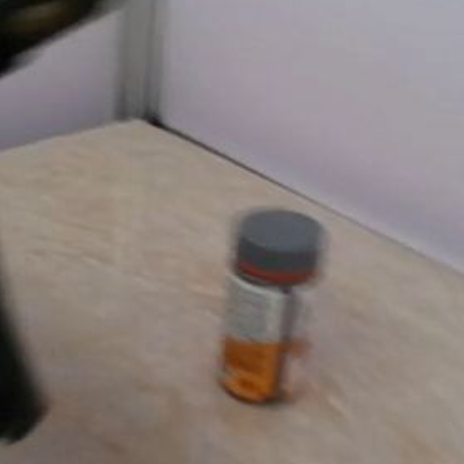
With the gripper opened to 3 centimeters, will the grey-capped orange bottle fit between the fingers?
No.
The grey-capped orange bottle — how long is it?
About 11 centimeters.
How far away from the viewer does the grey-capped orange bottle sit?
About 45 centimeters.
